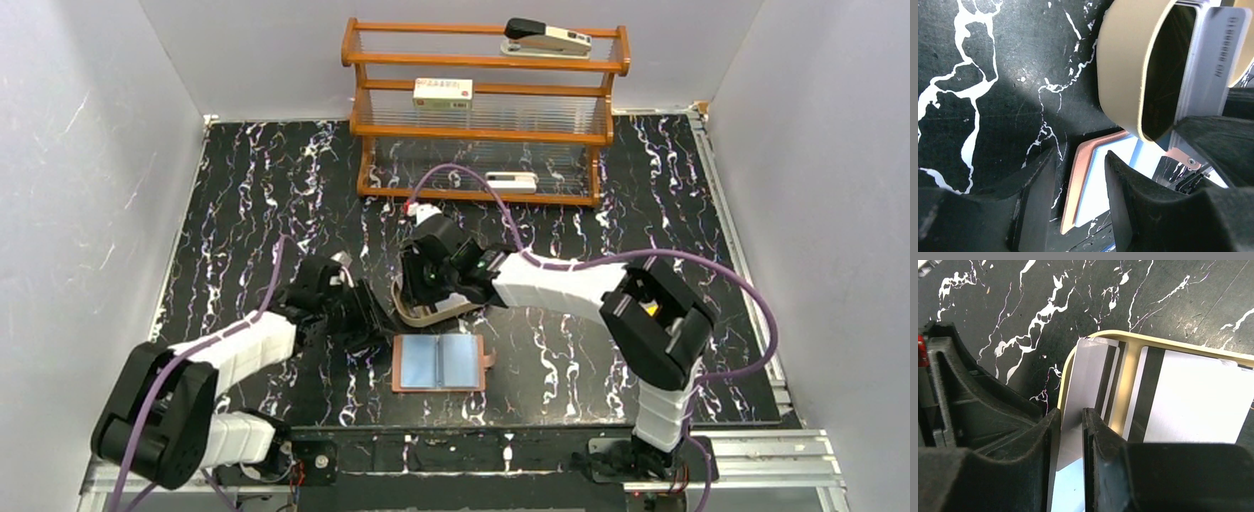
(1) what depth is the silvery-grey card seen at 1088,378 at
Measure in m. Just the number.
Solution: 0.145
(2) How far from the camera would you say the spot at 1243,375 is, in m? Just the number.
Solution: 0.145
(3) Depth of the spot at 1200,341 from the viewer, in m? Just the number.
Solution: 0.166
